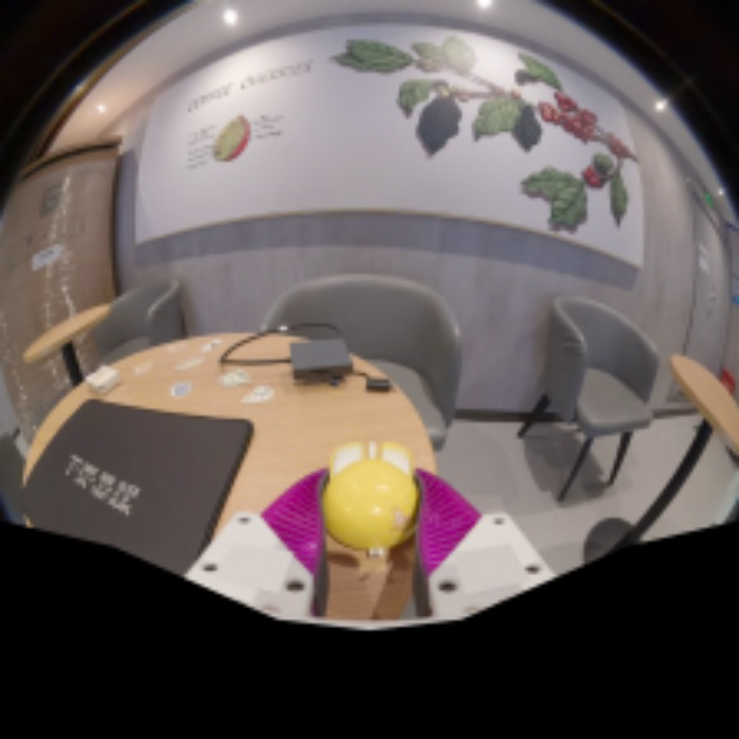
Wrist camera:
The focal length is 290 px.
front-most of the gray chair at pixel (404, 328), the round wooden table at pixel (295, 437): round wooden table
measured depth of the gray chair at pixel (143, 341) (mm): 1320
